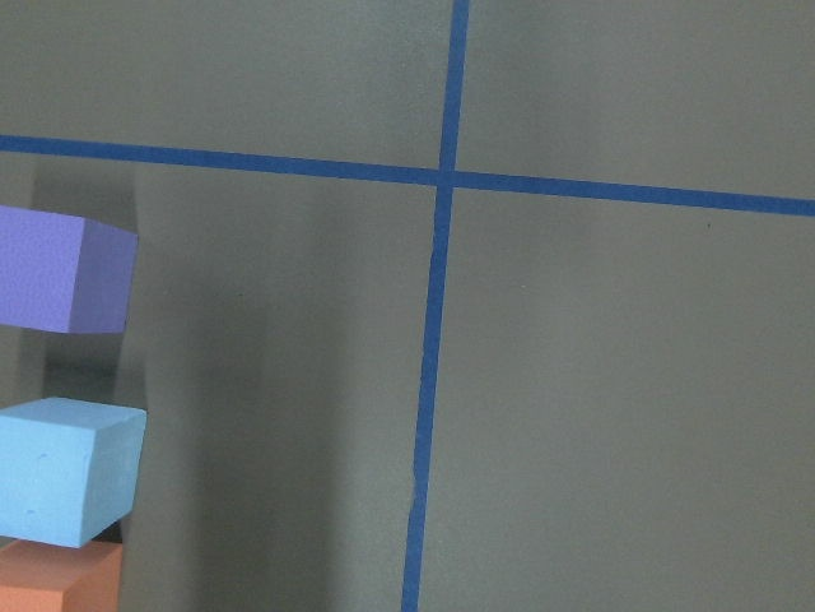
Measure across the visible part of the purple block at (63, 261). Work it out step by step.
Physical size ≈ 5.9 cm
Endpoints: (53, 330), (70, 215)
Size in pixels = √((70 - 53)² + (330 - 215)²) = 116 px
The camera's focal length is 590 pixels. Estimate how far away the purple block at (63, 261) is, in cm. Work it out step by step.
Depth = focal length · physical size / size in pixels = 590 · 5.9 / 116 = 30.0 cm
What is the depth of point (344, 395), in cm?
35.8
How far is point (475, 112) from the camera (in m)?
0.36
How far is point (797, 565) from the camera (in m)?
0.35
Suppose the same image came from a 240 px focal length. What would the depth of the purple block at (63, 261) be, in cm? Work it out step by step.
Depth = focal length · physical size / size in pixels = 240 · 5.9 / 116 = 12.2 cm
